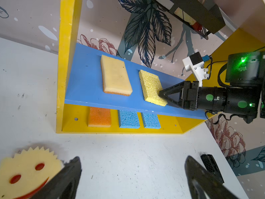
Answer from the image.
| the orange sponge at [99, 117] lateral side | left |
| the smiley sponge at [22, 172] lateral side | left |
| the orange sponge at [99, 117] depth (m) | 0.350 |
